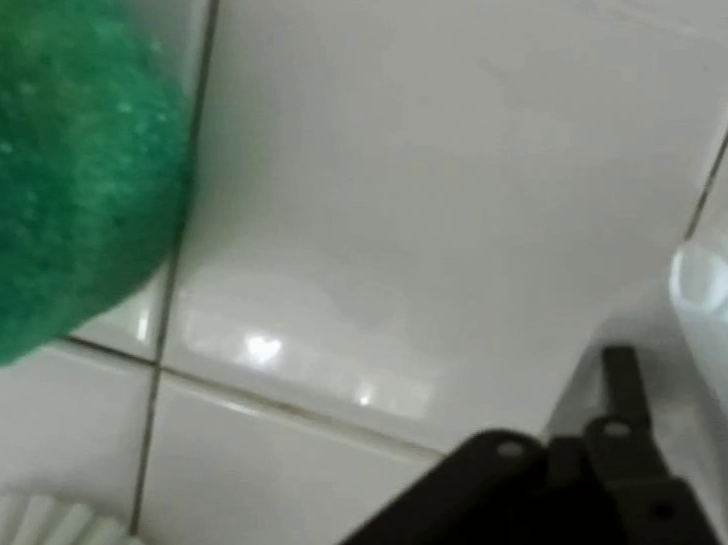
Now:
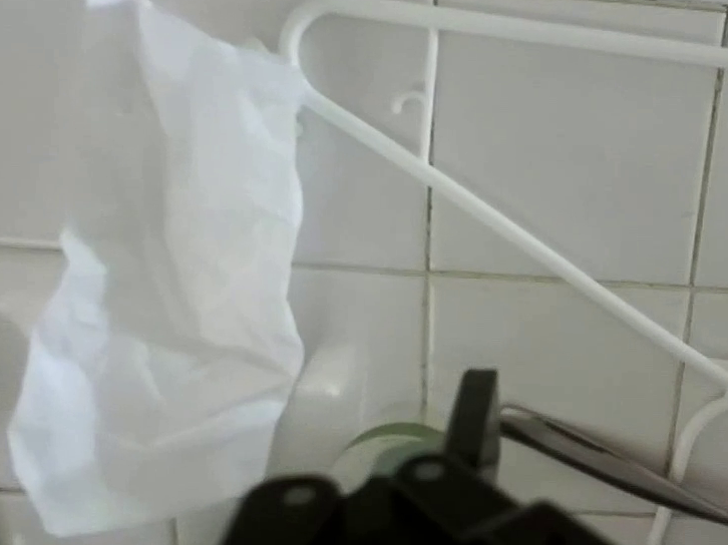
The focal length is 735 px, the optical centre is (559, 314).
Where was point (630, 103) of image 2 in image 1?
out of view
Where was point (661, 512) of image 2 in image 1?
out of view
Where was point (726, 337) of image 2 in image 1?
out of view
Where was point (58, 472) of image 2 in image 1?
out of view
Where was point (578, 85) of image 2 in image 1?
out of view
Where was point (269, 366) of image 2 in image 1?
out of view
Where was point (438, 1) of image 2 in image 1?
out of view
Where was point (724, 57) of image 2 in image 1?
out of view
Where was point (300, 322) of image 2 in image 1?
out of view
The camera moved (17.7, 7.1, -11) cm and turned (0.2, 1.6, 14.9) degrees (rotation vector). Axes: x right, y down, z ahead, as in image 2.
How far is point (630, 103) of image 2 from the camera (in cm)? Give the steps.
Same point in image 1: out of view, so can't triangulate
Depth by eye ~ 28.8 cm
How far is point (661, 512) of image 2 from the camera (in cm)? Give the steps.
Same point in image 1: out of view, so can't triangulate
Depth by eye ~ 34.5 cm
